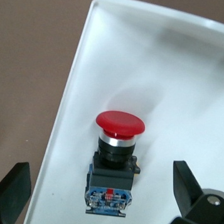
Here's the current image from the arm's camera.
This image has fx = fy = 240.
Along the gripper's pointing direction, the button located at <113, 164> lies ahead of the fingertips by 20 mm.
